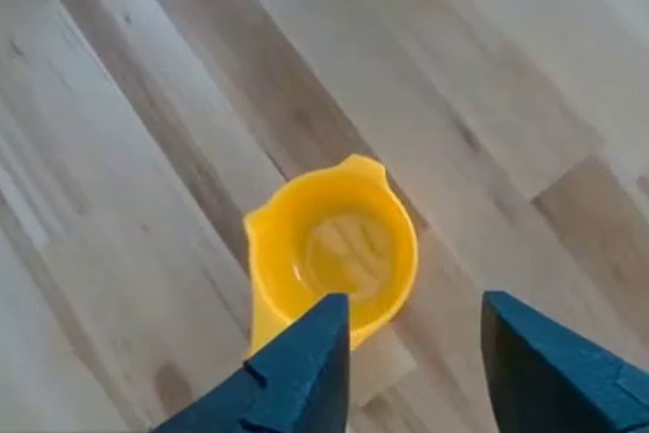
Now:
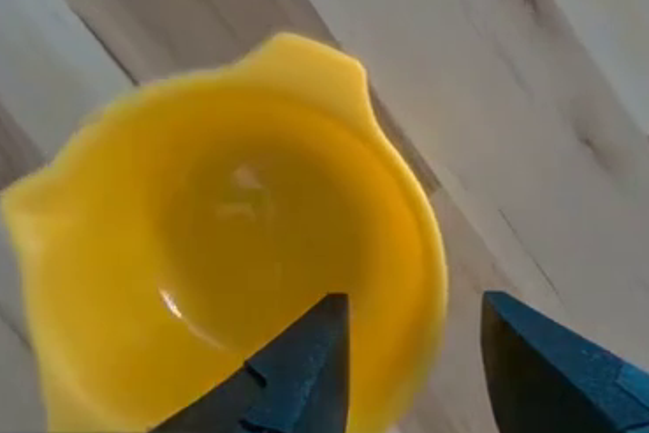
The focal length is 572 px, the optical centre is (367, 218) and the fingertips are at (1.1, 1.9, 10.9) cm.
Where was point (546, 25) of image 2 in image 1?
[474, 148]
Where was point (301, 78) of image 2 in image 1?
[360, 169]
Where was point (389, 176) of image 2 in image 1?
[402, 222]
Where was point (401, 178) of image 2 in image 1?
[406, 222]
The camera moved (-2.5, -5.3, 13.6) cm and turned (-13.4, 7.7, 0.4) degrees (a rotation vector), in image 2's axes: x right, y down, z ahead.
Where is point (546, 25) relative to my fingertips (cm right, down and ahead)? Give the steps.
Same point in image 1: (474, 148)
Lens distortion: small
With the camera's turn undone = (474, 148) rotated by (13.4, -7.7, -0.4) degrees = (398, 7)
Parallax in x = 398 − 546 = -148 px
Pixels from centre = 398 − 367 = 31 px
Depth = (focal length × move right − pixels from centre × move ahead) / parallax = (572 × (-2.5) − 31 × 13.6) / (-148) = (-1430 − 421.6) / (-148) = -1851.6 / (-148) = 12.5 cm
Right of the camera = (x − centre x) × depth / focal length = (546 − 367) × 12.5 / 572 = 3.9 cm
Down from the camera = (y − centre y) × depth / focal length = (25 − 218) × 12.5 / 572 = -4.2 cm
Offset = (right, down, depth) − fingertips = (3.9, -4.2, 12.5) − (1.1, 1.9, 10.9) = (2.8, -6.1, 1.6) cm
If I closed now, would that point be between the fingertips? no
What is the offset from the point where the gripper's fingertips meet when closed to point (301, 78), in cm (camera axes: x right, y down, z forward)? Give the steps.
Same point in image 1: (360, 169)
Lens distortion: small
With the camera's turn undone = (360, 169) rotated by (13.4, -7.7, -0.4) degrees = (279, 28)
Parallax in y = 28 − 78 = -50 px
Pixels from centre = 28 − 218 = -190 px
Depth = (focal length × move down − pixels from centre × move ahead) / parallax = (572 × (-5.3) − (-190) × 13.6) / (-50) = (-3031.6 − (-2584)) / (-50) = -447.6 / (-50) = 9.0 cm
Right of the camera = (x − centre x) × depth / focal length = (301 − 367) × 9.0 / 572 = -1.0 cm
Down from the camera = (y − centre y) × depth / focal length = (78 − 218) × 9.0 / 572 = -2.2 cm
Offset = (right, down, depth) − fingertips = (-1.0, -2.2, 9.0) − (1.1, 1.9, 10.9) = (-2.1, -4.1, -1.9) cm
If I closed now, would that point be between the fingertips? no
